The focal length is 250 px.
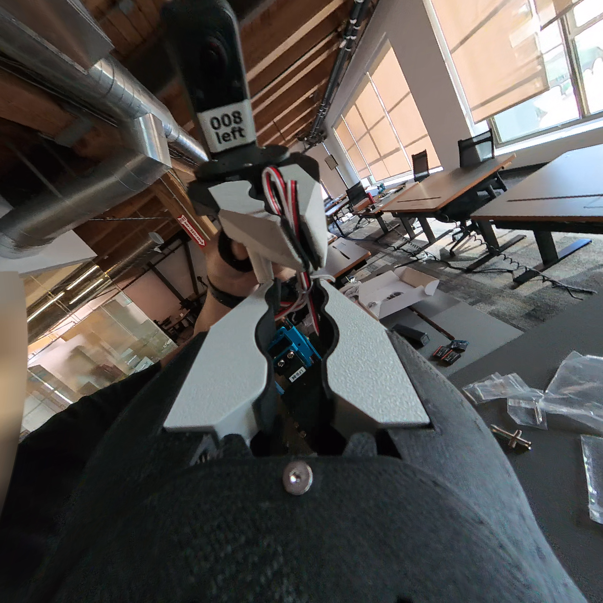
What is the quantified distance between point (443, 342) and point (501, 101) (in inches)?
167.37

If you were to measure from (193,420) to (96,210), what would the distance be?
3.147 meters

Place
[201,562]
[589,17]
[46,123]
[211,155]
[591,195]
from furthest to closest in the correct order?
[589,17] → [46,123] → [591,195] → [211,155] → [201,562]

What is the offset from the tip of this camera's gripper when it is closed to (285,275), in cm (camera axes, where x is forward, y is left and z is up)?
(7.6, 1.3, 1.0)

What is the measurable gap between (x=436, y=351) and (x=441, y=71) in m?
4.754

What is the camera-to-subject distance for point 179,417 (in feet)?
0.214

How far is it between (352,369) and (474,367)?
0.491 metres

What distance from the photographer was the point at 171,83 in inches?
99.43

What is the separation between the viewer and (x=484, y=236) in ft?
7.733

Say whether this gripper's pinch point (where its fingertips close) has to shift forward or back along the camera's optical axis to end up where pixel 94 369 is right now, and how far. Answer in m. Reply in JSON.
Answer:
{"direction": "forward", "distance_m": 2.430}

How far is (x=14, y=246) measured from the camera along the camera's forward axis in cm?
233.9

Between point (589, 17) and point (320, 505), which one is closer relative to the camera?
point (320, 505)

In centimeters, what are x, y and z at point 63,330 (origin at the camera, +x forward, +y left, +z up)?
(266.2, 250.3, -30.6)

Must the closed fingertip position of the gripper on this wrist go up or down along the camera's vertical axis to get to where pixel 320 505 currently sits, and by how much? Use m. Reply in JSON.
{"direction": "down", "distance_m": 0.050}

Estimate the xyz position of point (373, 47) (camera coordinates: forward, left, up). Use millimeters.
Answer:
(4562, -1305, 4573)

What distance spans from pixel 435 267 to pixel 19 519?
3235 millimetres

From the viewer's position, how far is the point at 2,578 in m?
0.241

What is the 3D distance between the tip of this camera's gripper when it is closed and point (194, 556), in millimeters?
126

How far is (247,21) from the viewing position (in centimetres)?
246.2

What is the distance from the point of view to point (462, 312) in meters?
1.085

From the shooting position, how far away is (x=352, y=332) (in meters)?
0.093

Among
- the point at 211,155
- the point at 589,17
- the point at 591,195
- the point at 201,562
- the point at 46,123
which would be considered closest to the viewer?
the point at 201,562

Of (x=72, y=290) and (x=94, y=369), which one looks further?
(x=72, y=290)

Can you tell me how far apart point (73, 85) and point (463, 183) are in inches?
115.65

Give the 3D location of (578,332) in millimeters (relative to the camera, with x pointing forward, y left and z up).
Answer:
(402, -440, -49)

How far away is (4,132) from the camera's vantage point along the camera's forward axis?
2194 mm
